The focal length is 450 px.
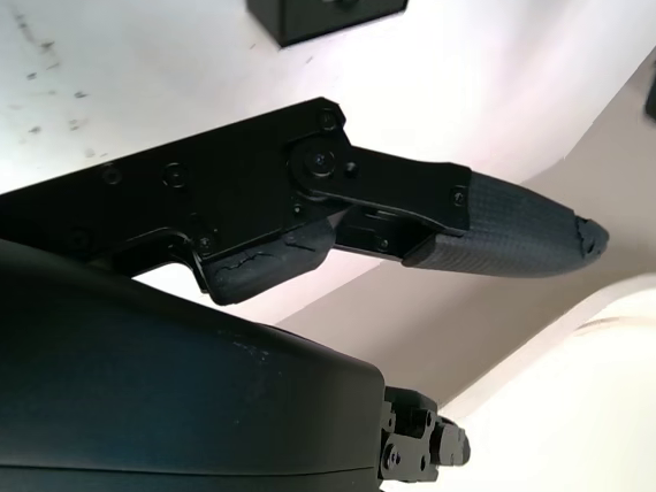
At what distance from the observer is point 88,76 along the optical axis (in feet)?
0.78

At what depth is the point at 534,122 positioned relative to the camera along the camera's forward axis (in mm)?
637

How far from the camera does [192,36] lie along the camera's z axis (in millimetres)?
250

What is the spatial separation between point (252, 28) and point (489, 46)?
25.4cm

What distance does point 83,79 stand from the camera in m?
0.24

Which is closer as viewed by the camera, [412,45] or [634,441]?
[412,45]

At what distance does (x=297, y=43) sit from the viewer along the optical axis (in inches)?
9.58

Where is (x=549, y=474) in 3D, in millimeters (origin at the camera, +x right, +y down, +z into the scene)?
(425, 439, 833)

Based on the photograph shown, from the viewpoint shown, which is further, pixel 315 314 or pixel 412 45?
pixel 315 314

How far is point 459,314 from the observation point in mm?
1015

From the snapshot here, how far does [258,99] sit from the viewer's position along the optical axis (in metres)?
0.31

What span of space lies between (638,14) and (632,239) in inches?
26.85

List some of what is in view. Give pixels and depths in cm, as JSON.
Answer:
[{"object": "box", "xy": [325, 2], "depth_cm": 23.0}]

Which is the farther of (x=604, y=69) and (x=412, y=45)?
(x=604, y=69)

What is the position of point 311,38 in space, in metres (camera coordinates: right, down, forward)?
(-0.009, -0.112, 0.245)

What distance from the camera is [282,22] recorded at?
0.23 metres

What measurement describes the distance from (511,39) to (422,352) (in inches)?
27.42

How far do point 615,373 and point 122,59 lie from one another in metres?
1.06
